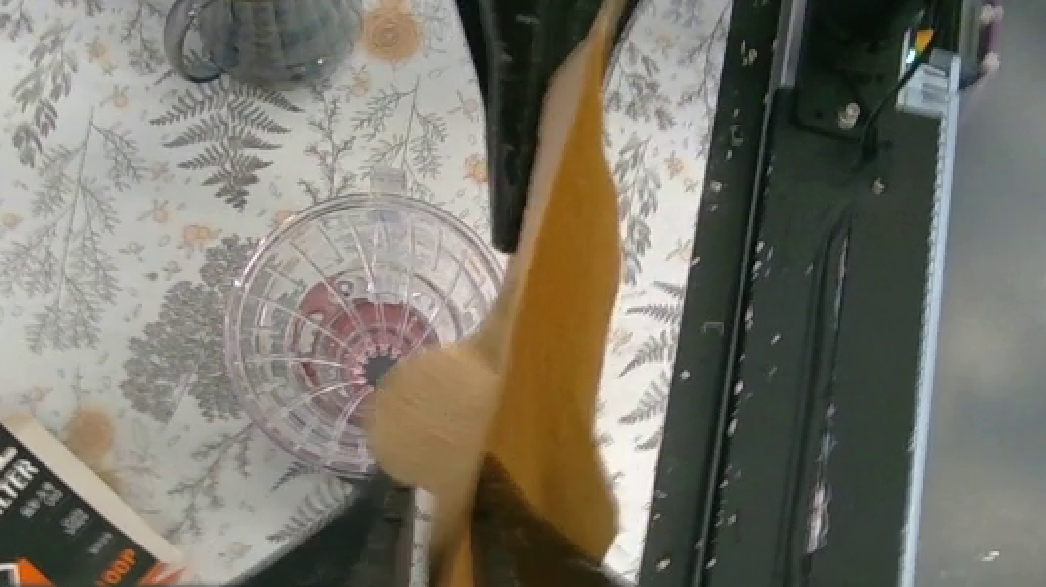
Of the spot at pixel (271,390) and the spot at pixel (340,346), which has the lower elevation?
spot at pixel (340,346)
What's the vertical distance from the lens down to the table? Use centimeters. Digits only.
48.0
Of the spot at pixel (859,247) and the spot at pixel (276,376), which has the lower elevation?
spot at pixel (859,247)
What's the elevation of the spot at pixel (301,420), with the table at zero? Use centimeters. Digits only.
19.1
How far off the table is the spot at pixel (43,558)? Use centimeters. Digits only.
6.3
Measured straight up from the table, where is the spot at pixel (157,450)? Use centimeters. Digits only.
0.0
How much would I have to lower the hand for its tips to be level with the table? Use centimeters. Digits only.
33.0
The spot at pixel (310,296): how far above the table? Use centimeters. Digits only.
18.2
